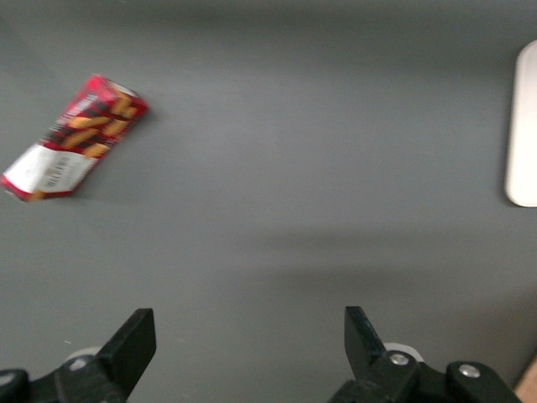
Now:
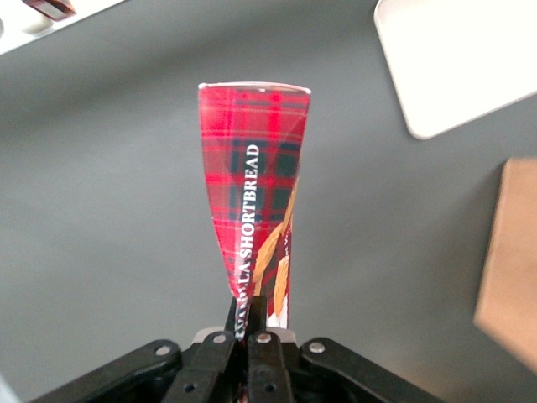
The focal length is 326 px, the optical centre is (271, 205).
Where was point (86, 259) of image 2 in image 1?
[110, 186]
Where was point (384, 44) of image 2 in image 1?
[517, 92]
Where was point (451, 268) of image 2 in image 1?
[489, 358]
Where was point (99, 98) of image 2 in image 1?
[202, 26]
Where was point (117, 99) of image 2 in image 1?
[220, 34]
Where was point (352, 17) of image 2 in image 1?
[496, 51]
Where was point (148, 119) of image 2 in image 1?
[243, 68]
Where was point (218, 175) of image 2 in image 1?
moved
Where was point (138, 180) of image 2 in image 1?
[203, 126]
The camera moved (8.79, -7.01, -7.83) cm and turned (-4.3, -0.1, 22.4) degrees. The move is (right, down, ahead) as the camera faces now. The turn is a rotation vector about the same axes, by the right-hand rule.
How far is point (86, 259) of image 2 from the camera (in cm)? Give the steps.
Match in image 1: (110, 186)
Lens distortion: small
Without the rotation = (110, 186) rotated by (4.3, 0.1, -22.4) degrees = (111, 225)
Parallax in y = 225 − 259 = -34 px
Pixels from centre = 225 − 205 = 20 px
Depth = (focal length × move down − pixels from centre × move ahead) ÷ parallax = (326 × (-7.01) − 20 × (-7.83)) ÷ (-34) = (-2285.26 − (-156.6)) ÷ (-34) = -2128.66 ÷ (-34) = 62.6 cm
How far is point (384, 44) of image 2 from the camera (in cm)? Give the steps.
Match in image 1: (517, 92)
Lens distortion: small
Without the rotation = (517, 92) rotated by (4.3, 0.1, -22.4) degrees = (459, -26)
Parallax in x = 459 − 384 = 75 px
Pixels from centre = 459 − 271 = 188 px
Depth = (focal length × move right − pixels from centre × move ahead) ÷ parallax = (326 × 8.79 − 188 × (-7.83)) ÷ 75 = (2865.54 − (-1472.04)) ÷ 75 = 4337.58 ÷ 75 = 57.8 cm
